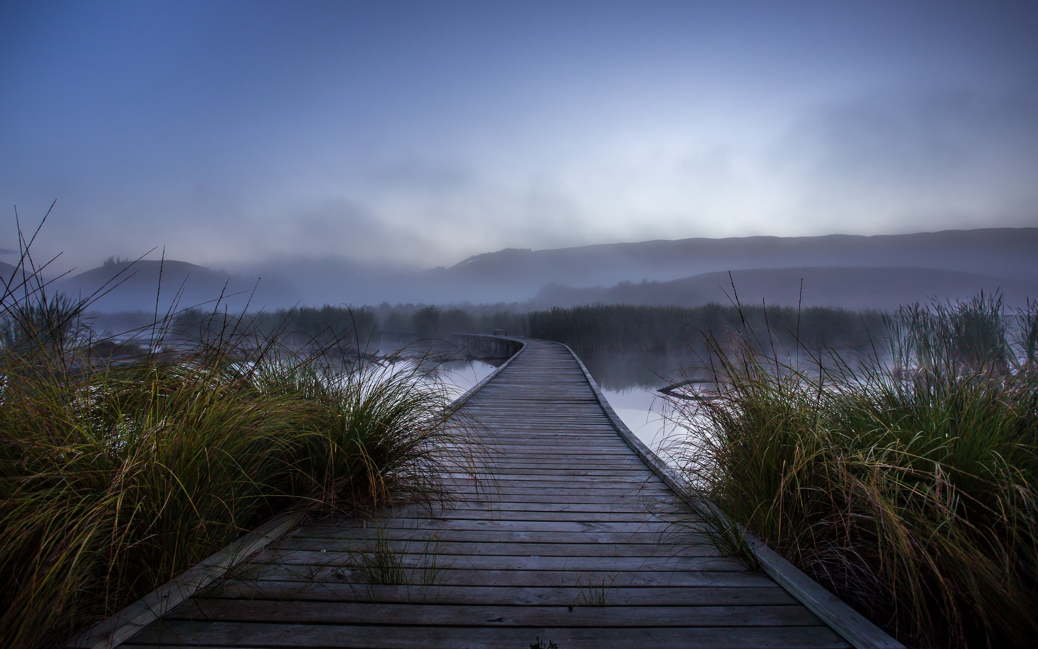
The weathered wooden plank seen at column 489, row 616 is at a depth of one hundred sixteen centimetres.
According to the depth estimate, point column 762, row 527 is one hundred twenty-nine centimetres from the camera.
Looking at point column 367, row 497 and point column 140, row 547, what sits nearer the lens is point column 140, row 547.
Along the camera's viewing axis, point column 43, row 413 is one hundred twenty-one centimetres out.
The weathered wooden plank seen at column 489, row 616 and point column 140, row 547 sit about seventy-eight centimetres from each other.
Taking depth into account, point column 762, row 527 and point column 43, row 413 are one hundred sixty-nine centimetres apart.
